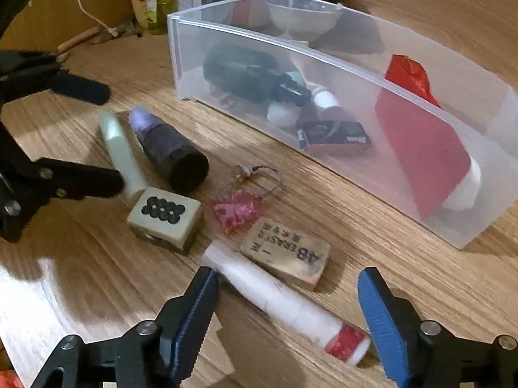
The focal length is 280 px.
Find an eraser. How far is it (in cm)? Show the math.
Location: (292, 255)
Edge pixels: (245, 236), (324, 268)
Apparent size = sqrt((324 - 245)**2 + (268 - 236)**2) = 85 px
Real size ~ 4.1 cm
Depth = focal length * real size / apparent size = 280 * 4.1 / 85 = 13.5 cm
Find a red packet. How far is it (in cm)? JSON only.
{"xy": [433, 157], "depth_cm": 12.8}
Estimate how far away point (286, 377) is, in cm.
10.4
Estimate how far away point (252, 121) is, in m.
0.197
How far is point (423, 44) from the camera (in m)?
0.210
